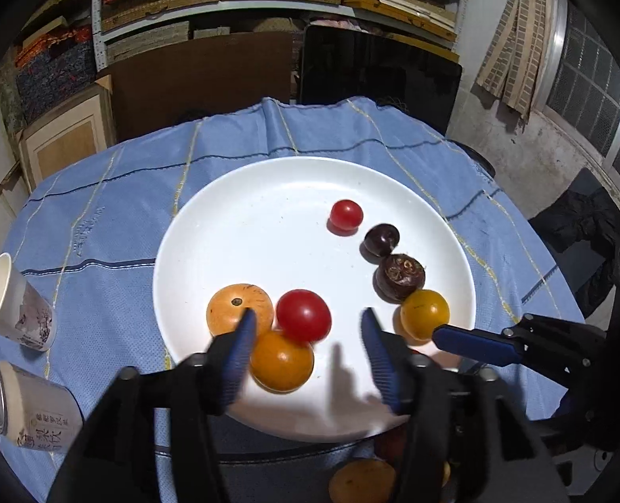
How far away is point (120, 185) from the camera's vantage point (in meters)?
0.256

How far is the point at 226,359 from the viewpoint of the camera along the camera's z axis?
0.252 feet

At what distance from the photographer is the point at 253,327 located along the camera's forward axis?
10.8 cm

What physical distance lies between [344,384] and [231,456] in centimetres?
9.4

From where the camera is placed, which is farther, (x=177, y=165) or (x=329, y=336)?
(x=177, y=165)

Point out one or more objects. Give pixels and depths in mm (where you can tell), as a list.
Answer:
- paper cup (18, 306)
- white plate (271, 215): 232 mm
- drink can (34, 412)
- small red tomato (346, 215): 211 mm

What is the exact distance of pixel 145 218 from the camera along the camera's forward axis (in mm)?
224

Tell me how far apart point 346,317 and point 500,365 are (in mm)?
118

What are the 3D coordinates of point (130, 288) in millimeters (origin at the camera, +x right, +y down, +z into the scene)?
(-161, 33, 173)

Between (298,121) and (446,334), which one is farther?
(298,121)

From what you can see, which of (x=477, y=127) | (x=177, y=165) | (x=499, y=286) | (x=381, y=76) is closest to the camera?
(x=499, y=286)

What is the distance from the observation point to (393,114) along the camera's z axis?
46.0 cm

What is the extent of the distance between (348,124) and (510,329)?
38.9cm

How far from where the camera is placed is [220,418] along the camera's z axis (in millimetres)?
126

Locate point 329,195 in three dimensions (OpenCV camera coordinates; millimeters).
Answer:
(21, -59, 253)

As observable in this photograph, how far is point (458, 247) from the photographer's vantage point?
19.6cm

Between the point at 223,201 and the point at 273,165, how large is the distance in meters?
0.067

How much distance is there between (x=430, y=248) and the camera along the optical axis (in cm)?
21.6
